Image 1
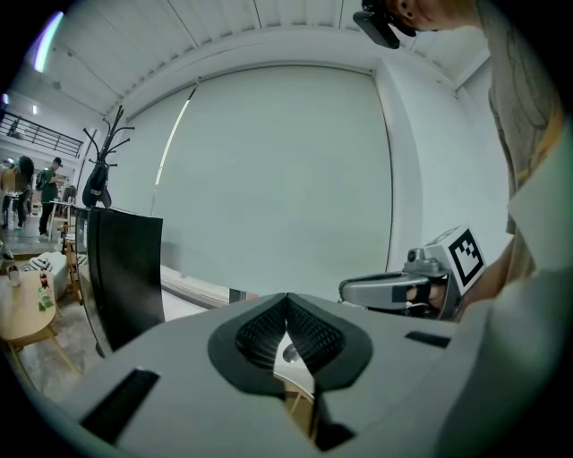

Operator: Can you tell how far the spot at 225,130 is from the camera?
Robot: 81.5 cm
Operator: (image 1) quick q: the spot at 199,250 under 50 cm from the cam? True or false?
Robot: False
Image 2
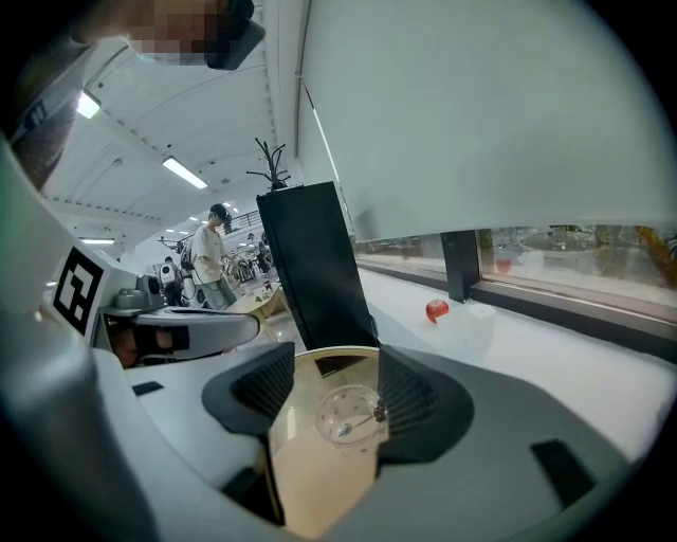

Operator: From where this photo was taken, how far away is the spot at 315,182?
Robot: 204.8 cm
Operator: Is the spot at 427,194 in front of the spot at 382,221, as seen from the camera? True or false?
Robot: True
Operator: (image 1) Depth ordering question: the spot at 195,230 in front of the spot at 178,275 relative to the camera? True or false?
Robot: True
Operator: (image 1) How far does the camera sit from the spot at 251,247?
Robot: 76.2 cm
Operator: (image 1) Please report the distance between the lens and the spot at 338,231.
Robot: 71.9 cm
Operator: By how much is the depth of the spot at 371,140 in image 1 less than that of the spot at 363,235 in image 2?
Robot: 43.8 cm
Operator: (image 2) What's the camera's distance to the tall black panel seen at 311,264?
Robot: 78.7 cm
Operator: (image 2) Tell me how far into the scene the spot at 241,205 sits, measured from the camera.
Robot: 401.1 cm
